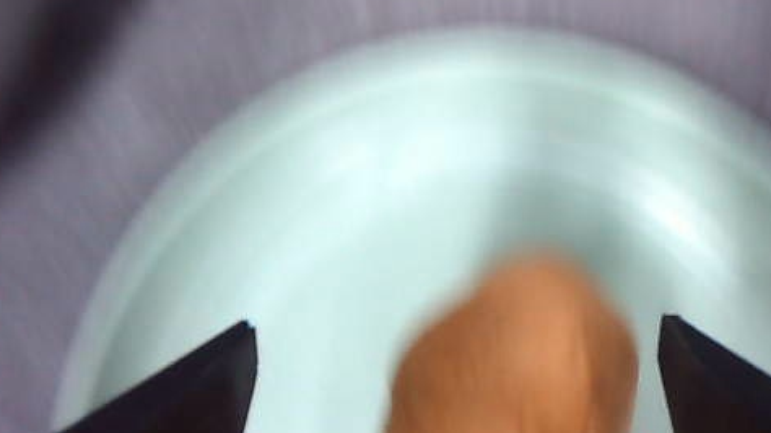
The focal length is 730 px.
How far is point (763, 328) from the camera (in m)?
0.173
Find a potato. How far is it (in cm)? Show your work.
Location: (511, 414)
Endpoints: (391, 399), (630, 424)
Apparent span = √((630 − 391)² + (424 − 399)²) = 240 px
True span ≈ 4.6 cm
Depth = focal length × true span / apparent span = 730 × 4.6 / 240 = 14.0 cm
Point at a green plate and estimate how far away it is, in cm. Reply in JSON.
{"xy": [249, 253], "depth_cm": 19.9}
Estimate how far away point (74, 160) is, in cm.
22.9
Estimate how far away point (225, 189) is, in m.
0.194
